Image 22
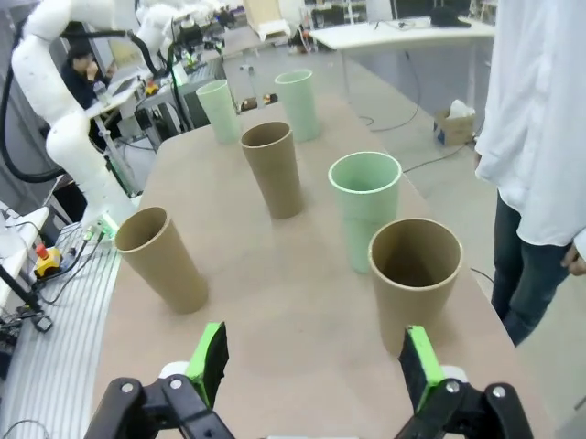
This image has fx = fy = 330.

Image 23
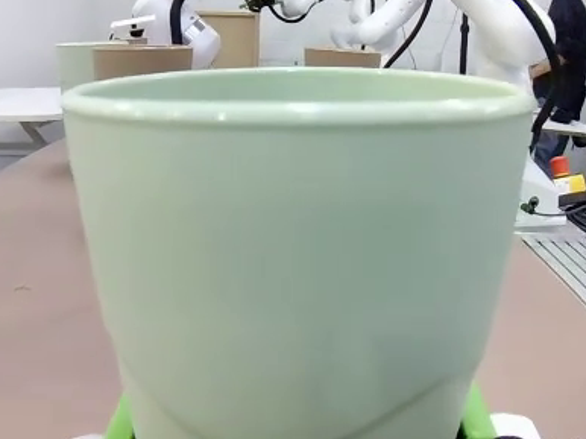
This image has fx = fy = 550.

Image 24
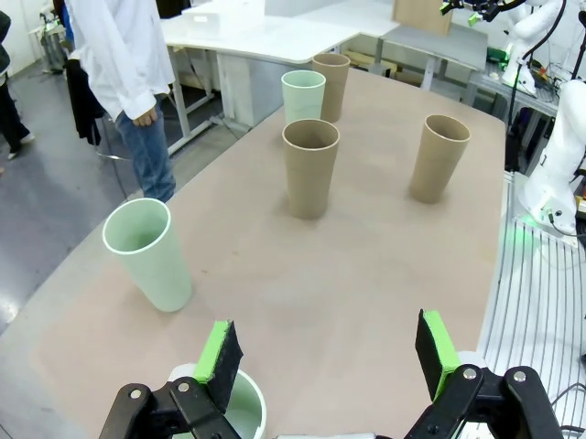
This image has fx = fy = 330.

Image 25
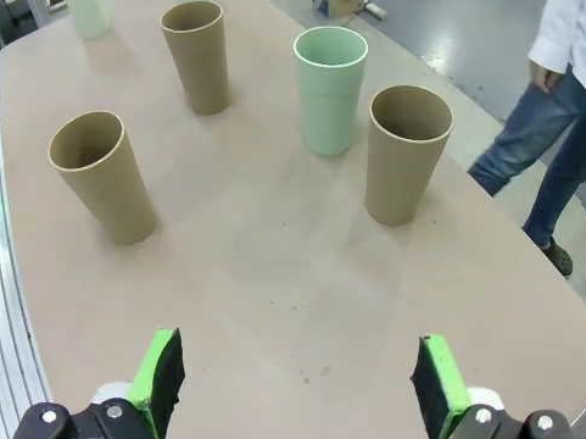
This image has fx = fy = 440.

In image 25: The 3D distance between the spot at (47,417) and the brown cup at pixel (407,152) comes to 38.4 centimetres.
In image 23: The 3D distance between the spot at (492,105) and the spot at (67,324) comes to 30.7 centimetres.
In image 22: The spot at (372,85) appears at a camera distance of 335.2 centimetres.
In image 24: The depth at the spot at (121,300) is 46.6 centimetres.
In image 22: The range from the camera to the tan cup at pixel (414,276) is 35.2 centimetres.
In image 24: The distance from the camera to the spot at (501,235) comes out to 75.2 centimetres.
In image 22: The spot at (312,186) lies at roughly 65.4 centimetres from the camera.
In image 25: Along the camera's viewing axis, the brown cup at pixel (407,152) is 40.8 centimetres out.
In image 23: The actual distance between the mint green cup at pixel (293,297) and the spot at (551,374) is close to 28.1 centimetres.
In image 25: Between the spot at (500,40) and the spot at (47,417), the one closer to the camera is the spot at (47,417).
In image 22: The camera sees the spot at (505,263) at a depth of 82.4 centimetres.
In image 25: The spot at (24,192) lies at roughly 58.3 centimetres from the camera.
